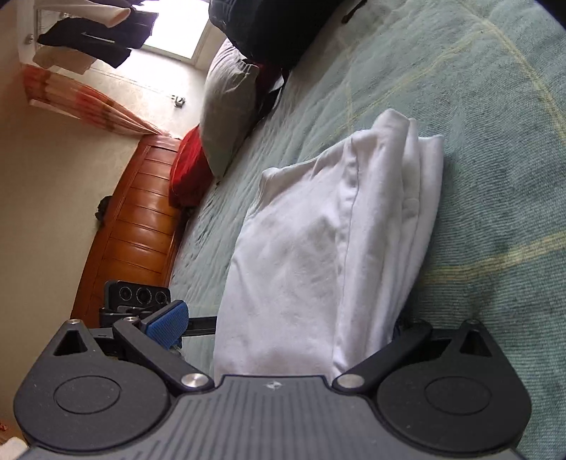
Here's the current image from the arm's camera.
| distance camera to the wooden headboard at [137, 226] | 145.0 centimeters |
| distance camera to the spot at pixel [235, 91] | 66.0 centimeters |
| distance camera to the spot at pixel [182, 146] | 141.8 centimeters |
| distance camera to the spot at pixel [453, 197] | 10.0 centimeters |
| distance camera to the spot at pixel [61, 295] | 114.2 centimeters |
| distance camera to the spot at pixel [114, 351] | 7.3 centimeters |
